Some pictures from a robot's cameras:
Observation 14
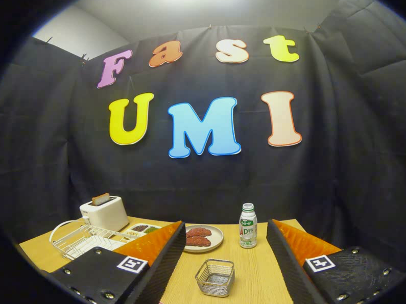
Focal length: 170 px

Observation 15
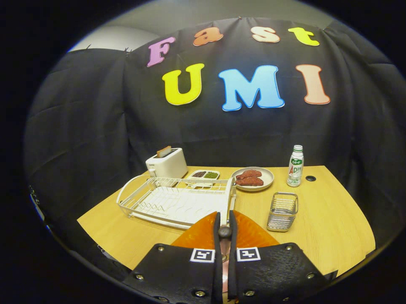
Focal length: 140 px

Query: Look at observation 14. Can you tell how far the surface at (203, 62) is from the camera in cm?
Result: 79.4
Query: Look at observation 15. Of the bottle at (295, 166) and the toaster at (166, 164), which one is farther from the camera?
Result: toaster
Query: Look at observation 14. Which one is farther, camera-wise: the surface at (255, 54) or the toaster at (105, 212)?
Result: surface at (255, 54)
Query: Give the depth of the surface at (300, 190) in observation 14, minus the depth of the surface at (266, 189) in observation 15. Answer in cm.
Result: 14.9
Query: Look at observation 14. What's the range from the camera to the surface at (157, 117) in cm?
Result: 82.7
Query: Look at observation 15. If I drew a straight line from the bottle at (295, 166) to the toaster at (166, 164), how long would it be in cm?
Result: 57.5
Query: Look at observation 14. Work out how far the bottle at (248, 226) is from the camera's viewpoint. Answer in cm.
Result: 46.9
